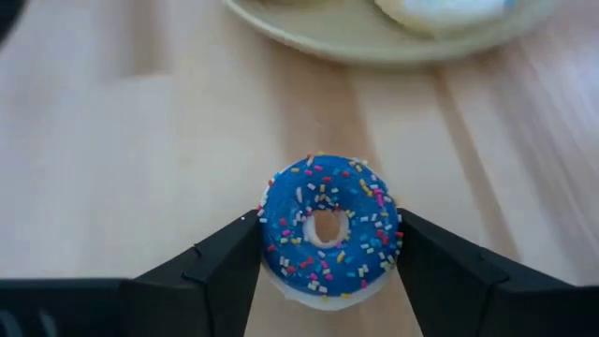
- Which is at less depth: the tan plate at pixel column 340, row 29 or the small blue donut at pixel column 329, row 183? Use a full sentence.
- The tan plate at pixel column 340, row 29 and the small blue donut at pixel column 329, row 183 differ in depth, and the closer of them is the small blue donut.
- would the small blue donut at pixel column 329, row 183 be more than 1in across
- Yes
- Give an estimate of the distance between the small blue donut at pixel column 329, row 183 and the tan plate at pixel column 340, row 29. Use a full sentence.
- A string stretched from the small blue donut at pixel column 329, row 183 to the tan plate at pixel column 340, row 29 would measure 82mm.
